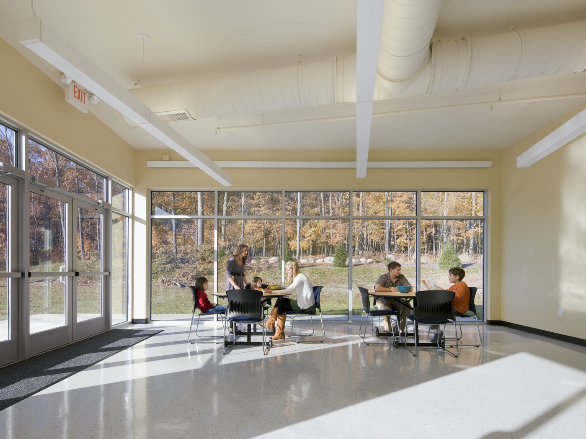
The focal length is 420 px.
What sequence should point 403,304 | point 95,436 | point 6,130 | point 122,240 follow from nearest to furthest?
point 95,436 < point 6,130 < point 403,304 < point 122,240

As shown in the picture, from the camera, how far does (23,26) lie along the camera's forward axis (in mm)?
2867

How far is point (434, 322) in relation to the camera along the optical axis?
604 centimetres

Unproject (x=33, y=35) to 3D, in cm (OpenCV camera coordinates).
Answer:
(-177, -125, 283)

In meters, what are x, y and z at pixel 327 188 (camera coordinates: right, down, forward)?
(0.75, -0.69, 9.31)

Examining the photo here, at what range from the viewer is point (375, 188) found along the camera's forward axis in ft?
30.5

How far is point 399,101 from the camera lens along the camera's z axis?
256 inches

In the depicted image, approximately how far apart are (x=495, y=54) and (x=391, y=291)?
3.65m

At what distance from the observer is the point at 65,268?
21.2ft

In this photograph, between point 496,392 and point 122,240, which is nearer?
point 496,392

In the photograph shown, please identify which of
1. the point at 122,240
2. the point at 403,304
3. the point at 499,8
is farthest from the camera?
the point at 122,240

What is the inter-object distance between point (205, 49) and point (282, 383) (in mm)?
3951

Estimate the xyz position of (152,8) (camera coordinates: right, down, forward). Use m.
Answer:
(-1.41, -2.13, 4.22)

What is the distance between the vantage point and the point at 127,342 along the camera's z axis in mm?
6774

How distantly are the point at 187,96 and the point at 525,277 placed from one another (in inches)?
276

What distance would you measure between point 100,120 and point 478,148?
760 centimetres

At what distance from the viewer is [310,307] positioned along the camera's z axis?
6.86 m

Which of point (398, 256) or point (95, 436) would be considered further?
point (398, 256)

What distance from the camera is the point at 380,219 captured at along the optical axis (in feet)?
30.7

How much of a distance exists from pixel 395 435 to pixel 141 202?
7.53 metres

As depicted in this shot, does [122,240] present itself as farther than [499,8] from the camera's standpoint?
Yes

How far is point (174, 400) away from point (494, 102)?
19.1 feet

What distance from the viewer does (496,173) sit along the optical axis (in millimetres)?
9250
